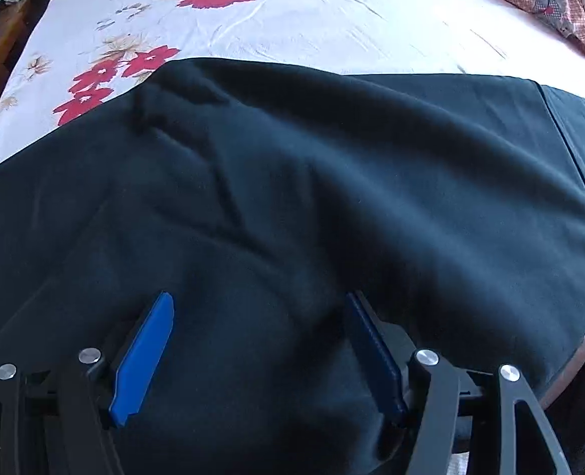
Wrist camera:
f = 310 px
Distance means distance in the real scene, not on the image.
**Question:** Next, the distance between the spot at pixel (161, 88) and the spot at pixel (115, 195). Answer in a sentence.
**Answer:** That's roughly 69 mm.

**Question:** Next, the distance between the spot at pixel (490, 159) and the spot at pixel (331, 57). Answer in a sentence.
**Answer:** That's roughly 160 mm.

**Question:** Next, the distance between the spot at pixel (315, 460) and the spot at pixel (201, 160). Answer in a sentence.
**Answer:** That's roughly 131 mm.

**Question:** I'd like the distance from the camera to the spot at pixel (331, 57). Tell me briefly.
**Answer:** About 230 mm.

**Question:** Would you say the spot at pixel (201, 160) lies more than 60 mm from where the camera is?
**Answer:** yes

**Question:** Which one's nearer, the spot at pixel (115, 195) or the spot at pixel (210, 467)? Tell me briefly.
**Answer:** the spot at pixel (210, 467)

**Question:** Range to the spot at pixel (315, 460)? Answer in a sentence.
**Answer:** I'd say 86 mm.

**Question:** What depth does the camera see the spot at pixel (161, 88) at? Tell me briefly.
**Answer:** 148 mm or so.

